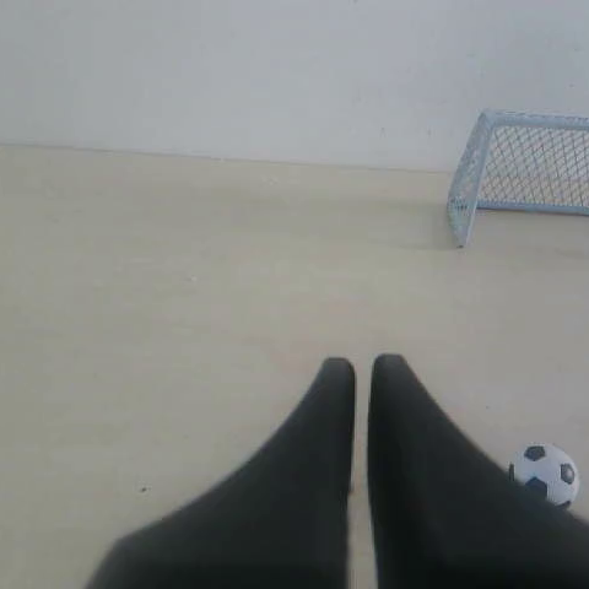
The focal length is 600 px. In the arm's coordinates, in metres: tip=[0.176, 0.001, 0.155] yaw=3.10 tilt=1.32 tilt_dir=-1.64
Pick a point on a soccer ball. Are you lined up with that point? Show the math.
Soccer ball: pixel (544, 475)
Going straight down, the gripper lands: below the image
Error right in the image ≈ 0.103 m
Error up in the image ≈ 0.111 m
Image right, in the arm's axes = (cos(yaw), sin(yaw)) = (cos(3.10), sin(3.10)) = (-0.999, 0.042)
Image up, in the arm's axes = (-sin(yaw), cos(yaw)) = (-0.042, -0.999)
Move = error right * image right + error up * image up = 0.103 * (-0.999, 0.042) + 0.111 * (-0.042, -0.999) = (-0.108, -0.107) m
Target = tip + move = (0.176, 0.001) + (-0.108, -0.107) = (0.068, -0.106) m
Length of the move = sqrt((-0.108)^2 + (-0.107)^2) = 0.152 m
Lined up (within 0.02 m)? 0.152 >= 0.02, so no
